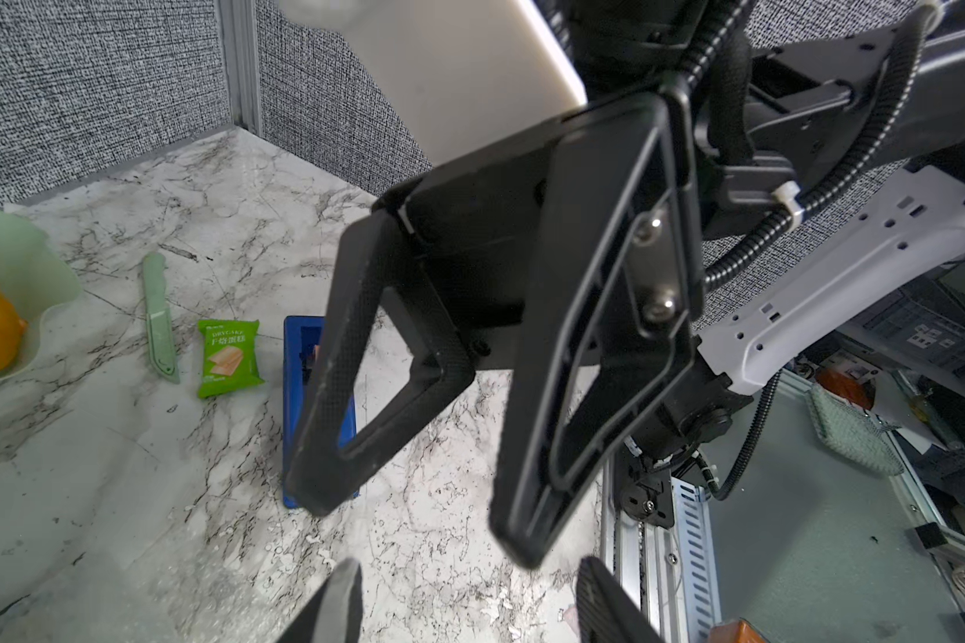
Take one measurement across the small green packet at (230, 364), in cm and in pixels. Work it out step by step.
True size ≈ 7.0 cm
Edges: (230, 320), (231, 391)
Apparent size = √((231 − 230)² + (391 − 320)²) = 71 px
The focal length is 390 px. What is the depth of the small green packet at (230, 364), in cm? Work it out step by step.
Distance = focal length × true size ÷ apparent size = 390 × 7.0 ÷ 71 = 38.5 cm
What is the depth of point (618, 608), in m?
0.073
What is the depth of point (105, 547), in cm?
26.8
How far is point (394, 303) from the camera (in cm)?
12.5
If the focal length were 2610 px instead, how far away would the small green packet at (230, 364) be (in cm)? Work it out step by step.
Distance = focal length × true size ÷ apparent size = 2610 × 7.0 ÷ 71 = 257.3 cm
